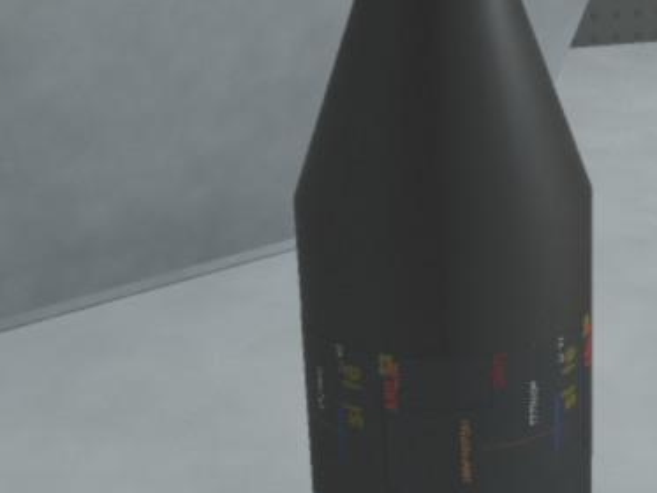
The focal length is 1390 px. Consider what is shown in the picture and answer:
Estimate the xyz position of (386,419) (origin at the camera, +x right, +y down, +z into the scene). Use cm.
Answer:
(1.1, 3.3, 26.6)

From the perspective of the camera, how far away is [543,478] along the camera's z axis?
27.2 cm

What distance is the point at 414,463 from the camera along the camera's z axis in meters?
0.267

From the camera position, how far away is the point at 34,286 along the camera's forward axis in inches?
22.65

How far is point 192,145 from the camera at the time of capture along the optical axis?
1.862 ft

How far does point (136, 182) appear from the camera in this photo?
565mm

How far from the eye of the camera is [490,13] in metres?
0.253

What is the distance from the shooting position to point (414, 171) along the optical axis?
252 mm

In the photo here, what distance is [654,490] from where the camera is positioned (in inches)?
16.99

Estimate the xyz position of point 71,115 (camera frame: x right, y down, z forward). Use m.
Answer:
(-0.095, -0.048, 0.520)

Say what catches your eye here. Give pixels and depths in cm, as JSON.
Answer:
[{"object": "laptop", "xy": [110, 66], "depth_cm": 51.3}]
